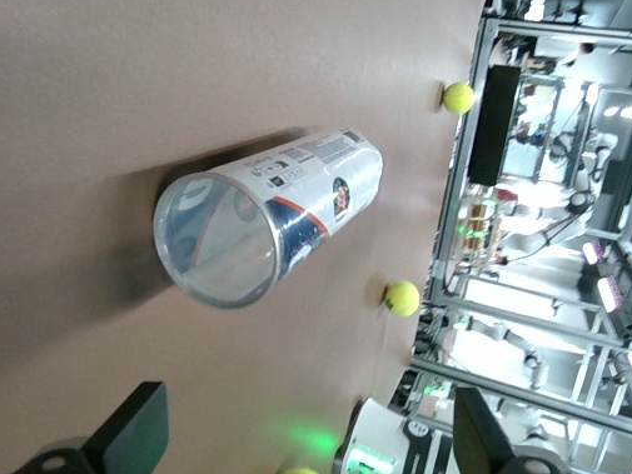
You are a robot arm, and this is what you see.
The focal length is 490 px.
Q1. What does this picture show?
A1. A robot's gripper faces a clear plastic tube lying on a tan surface with yellow-green tennis balls around it, with robot arms and metal frames in the background.

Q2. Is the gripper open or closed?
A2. It is open

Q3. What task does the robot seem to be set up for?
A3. Putting balls into a container

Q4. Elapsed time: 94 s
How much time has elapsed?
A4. The elapsed time is 94 seconds.

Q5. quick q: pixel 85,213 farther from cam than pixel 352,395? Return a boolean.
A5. False

